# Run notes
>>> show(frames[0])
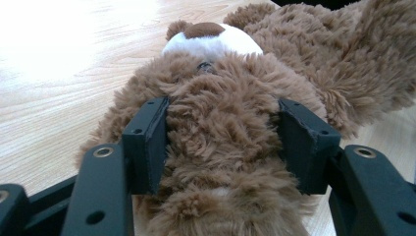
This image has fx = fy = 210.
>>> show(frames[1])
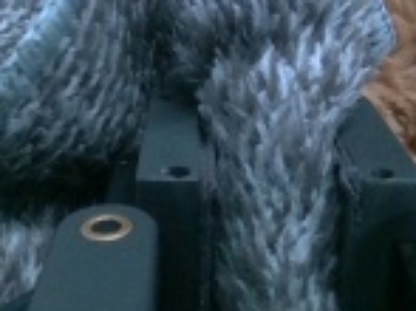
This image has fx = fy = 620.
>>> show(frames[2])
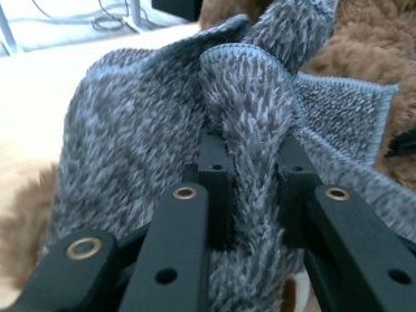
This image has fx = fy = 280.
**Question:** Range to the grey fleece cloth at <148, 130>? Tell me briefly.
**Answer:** 10.4 centimetres from the camera.

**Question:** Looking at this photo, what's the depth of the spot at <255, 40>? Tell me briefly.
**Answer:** About 10.2 centimetres from the camera.

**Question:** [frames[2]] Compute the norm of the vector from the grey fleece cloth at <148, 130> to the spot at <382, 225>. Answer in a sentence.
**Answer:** I get 7.8 centimetres.

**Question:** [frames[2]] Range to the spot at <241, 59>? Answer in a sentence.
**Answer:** That's 9.7 centimetres.

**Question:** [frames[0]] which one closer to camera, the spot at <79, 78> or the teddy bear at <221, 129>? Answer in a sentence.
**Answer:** The nearer one is the teddy bear at <221, 129>.

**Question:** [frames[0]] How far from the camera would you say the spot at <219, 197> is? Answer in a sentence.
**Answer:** The camera is 8.1 centimetres from the spot at <219, 197>.

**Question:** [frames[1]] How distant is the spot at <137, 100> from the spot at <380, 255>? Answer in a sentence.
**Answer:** The distance is about 4.9 centimetres.

